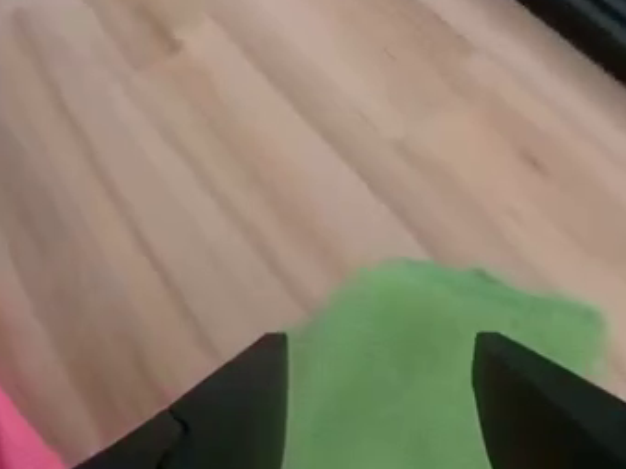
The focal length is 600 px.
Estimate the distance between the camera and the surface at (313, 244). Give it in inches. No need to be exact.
10
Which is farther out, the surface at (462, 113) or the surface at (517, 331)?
surface at (462, 113)
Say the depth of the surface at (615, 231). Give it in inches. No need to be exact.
10
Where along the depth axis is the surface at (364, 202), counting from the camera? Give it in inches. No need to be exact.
10
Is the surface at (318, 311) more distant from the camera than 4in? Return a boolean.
True
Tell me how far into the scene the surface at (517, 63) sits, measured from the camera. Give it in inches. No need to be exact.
12
